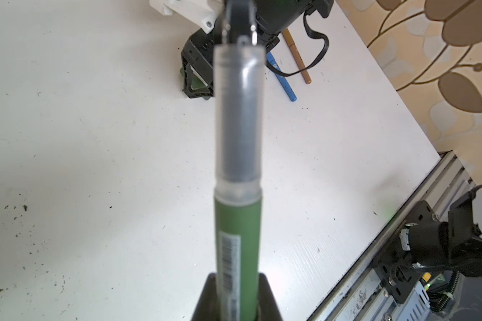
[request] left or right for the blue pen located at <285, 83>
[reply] Right
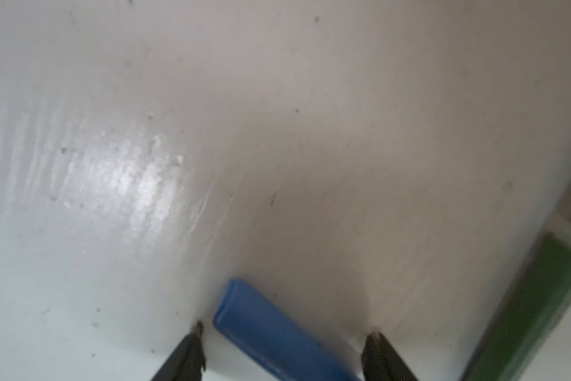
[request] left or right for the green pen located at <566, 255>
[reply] Right
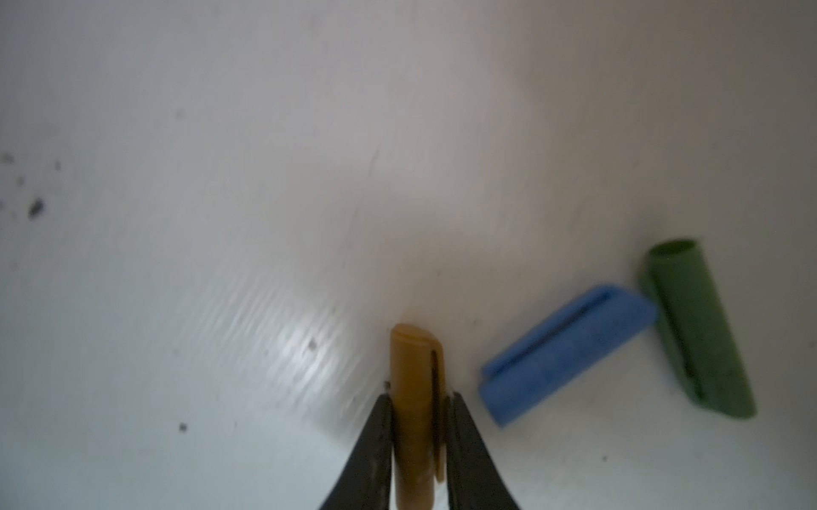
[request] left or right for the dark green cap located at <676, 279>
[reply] Right
